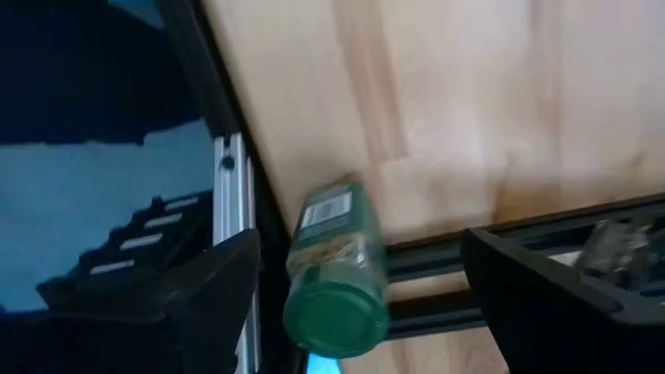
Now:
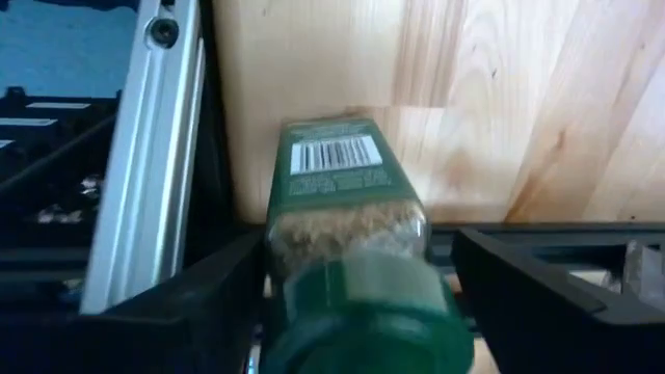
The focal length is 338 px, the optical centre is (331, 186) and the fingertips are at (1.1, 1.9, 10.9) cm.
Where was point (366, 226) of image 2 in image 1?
[329, 250]
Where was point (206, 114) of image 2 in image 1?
[260, 201]
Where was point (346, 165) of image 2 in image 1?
[331, 216]
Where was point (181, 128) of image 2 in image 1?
[244, 214]
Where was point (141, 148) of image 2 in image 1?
[226, 230]
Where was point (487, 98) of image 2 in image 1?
[437, 144]
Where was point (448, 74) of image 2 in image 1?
[403, 138]
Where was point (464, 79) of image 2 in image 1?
[415, 137]
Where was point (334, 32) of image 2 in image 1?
[321, 135]
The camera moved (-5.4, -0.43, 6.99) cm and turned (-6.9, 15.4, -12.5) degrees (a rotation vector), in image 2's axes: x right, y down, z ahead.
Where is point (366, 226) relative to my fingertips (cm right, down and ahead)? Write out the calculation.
Match in image 1: (329, 250)
Lens distortion: small
Without the rotation = (329, 250) rotated by (6.9, -15.4, 12.5) degrees = (227, 198)
Shift in x = 227 - 366 = -139 px
Pixels from centre = 227 - 331 = -104 px
Depth = (focal length × move right - pixels from centre × move ahead) / shift = (338 × (-5.4) - (-104) × 6.99) / (-139) = (-1825.2 - (-726.96)) / (-139) = -1098.24 / (-139) = 7.9 cm
Right of the camera = (x - centre x) × depth / focal length = (366 - 331) × 7.9 / 338 = 0.8 cm
Down from the camera = (y - centre y) × depth / focal length = (226 - 186) × 7.9 / 338 = 0.9 cm
From the fingertips = (right, down, depth) - fingertips = (0.8, 0.9, 7.9) - (1.1, 1.9, 10.9) = (-0.3, -1.0, -3.0) cm
Would closing now pinch that exact spot? no
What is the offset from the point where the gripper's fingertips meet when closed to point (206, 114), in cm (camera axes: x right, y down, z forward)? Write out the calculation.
Match in image 1: (260, 201)
Lens distortion: small
Without the rotation = (260, 201) rotated by (6.9, -15.4, 12.5) degrees = (160, 132)
Shift in x = 160 - 206 = -46 px
Pixels from centre = 160 - 331 = -171 px
Depth = (focal length × move right - pixels from centre × move ahead) / shift = (338 × (-5.4) - (-171) × 6.99) / (-46) = (-1825.2 - (-1195.29)) / (-46) = -629.91 / (-46) = 13.7 cm
Right of the camera = (x - centre x) × depth / focal length = (206 - 331) × 13.7 / 338 = -5.1 cm
Down from the camera = (y - centre y) × depth / focal length = (114 - 186) × 13.7 / 338 = -2.9 cm
From the fingertips = (right, down, depth) - fingertips = (-5.1, -2.9, 13.7) - (1.1, 1.9, 10.9) = (-6.2, -4.8, 2.8) cm
Would closing now pinch that exact spot? no
